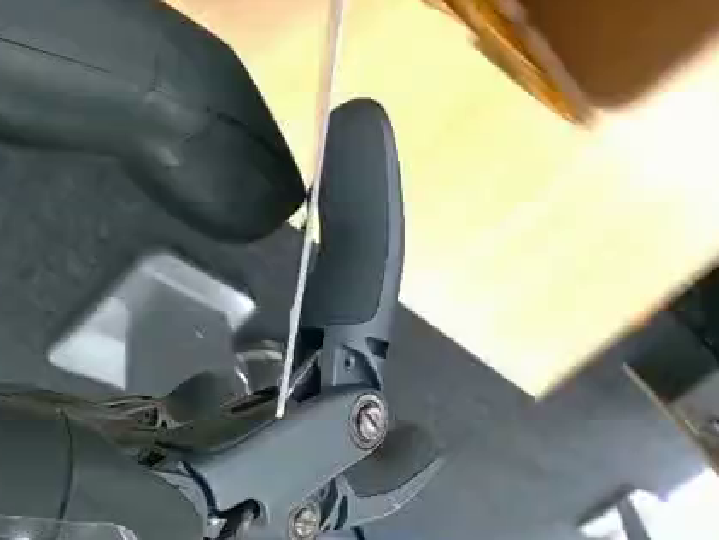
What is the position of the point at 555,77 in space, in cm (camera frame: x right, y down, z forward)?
(4.7, -4.6, 18.2)

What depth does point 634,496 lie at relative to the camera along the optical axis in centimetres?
338.0

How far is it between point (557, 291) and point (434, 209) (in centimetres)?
14.3

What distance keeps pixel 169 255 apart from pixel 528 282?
3.120 feet

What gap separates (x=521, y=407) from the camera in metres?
2.383

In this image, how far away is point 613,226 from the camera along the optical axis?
18.52 inches

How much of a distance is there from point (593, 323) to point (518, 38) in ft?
1.296

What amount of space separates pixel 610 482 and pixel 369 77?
3.216m

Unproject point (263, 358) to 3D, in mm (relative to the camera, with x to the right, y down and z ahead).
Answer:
(-218, 197, 1650)

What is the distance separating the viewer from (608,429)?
9.190ft

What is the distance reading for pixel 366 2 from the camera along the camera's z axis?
0.292 meters

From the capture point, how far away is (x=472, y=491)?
2.664 meters

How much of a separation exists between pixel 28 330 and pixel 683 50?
4.339 ft

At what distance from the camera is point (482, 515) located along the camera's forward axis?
2.857m

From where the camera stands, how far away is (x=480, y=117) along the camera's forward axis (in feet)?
1.181

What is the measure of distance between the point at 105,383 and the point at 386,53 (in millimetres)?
1298

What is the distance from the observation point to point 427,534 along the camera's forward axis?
108.56 inches

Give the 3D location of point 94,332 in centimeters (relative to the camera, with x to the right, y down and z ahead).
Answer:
(-49.1, 11.6, 132.9)
